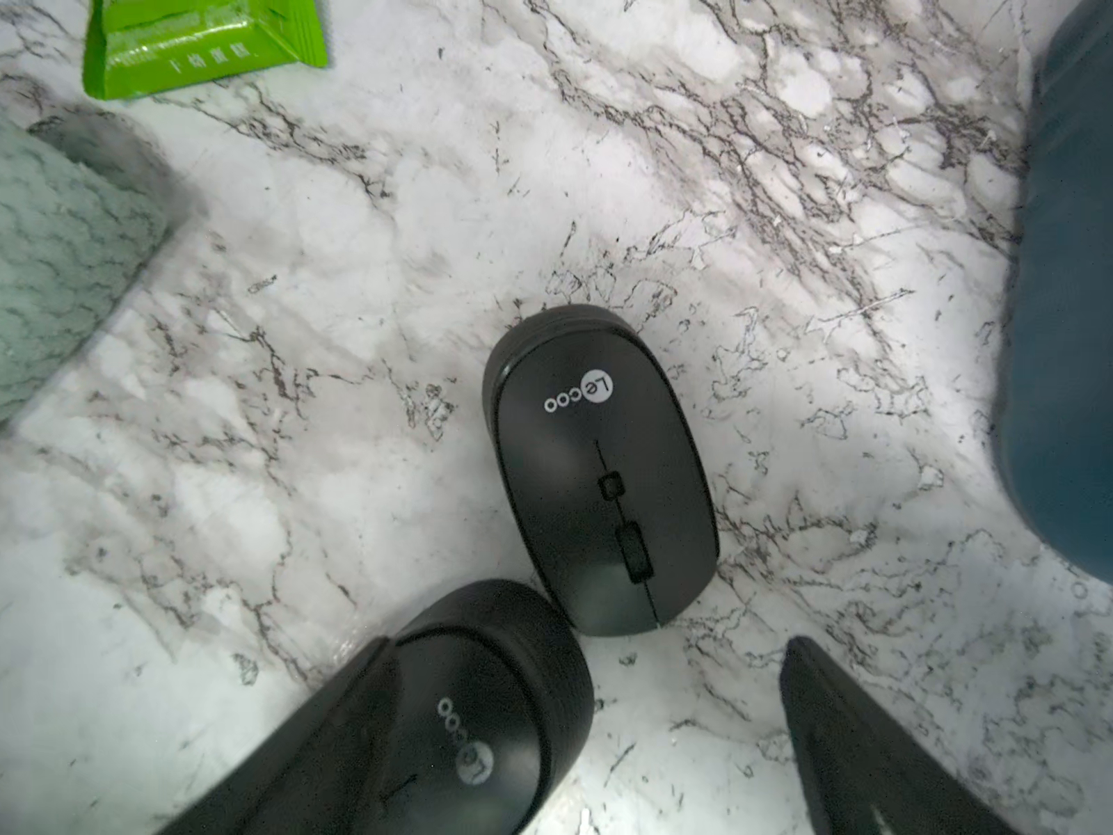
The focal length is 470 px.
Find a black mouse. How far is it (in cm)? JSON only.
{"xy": [586, 422], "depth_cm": 13.7}
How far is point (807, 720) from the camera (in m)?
0.087
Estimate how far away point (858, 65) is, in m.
0.207
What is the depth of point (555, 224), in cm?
18.3
